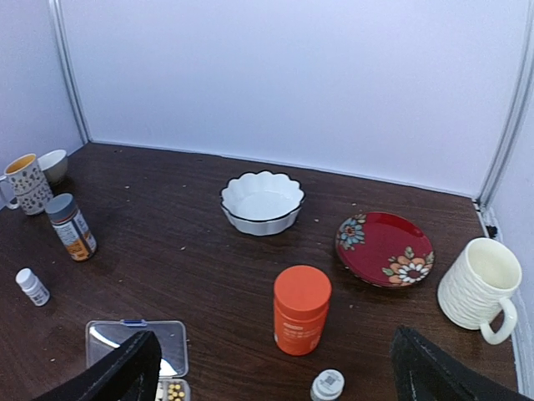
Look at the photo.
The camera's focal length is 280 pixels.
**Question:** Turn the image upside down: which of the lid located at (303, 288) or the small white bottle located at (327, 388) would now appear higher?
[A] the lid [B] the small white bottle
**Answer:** B

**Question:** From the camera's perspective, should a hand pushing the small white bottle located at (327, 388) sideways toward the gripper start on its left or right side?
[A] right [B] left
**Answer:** A

